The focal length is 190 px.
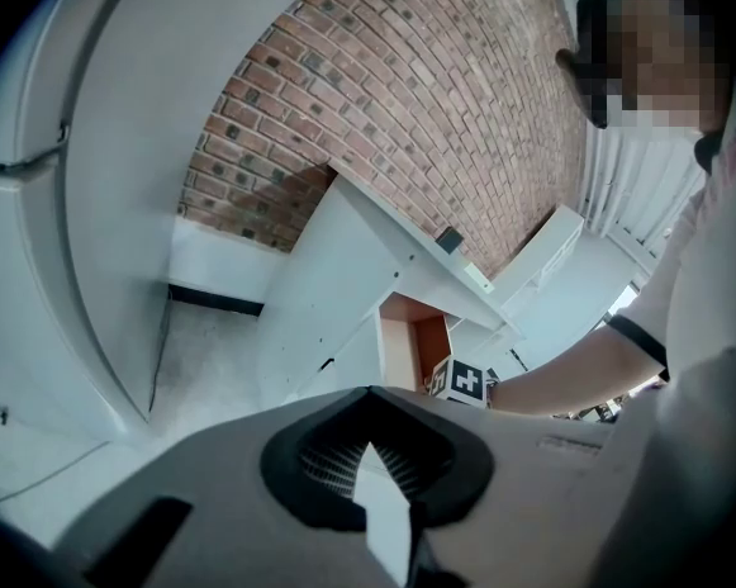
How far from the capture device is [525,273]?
56.29 inches

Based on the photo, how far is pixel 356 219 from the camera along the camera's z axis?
1.272 feet

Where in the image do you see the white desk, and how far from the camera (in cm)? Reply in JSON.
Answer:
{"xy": [331, 279], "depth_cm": 40.9}

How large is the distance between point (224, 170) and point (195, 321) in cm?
58.4

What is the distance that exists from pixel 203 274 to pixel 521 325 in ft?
10.344

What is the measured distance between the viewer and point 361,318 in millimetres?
317

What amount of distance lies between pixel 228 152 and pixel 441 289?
2.248ft

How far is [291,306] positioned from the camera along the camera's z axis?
1.783 ft

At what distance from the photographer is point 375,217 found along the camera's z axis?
13.48 inches

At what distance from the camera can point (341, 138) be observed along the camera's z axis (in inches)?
20.77

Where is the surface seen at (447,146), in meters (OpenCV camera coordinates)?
(0.343, -0.626, 0.669)

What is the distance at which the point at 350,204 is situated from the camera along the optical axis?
1.387ft

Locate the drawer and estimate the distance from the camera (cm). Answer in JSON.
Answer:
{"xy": [407, 346], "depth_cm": 52.2}

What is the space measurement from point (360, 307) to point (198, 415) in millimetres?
646

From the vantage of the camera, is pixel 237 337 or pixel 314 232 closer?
pixel 314 232

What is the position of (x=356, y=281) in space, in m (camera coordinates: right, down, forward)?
(-0.020, -0.022, 0.343)

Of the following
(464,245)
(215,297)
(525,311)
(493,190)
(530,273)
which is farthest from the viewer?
(525,311)

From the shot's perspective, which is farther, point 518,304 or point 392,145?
point 518,304

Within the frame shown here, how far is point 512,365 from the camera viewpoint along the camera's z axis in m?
1.460

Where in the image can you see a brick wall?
(433, 113)
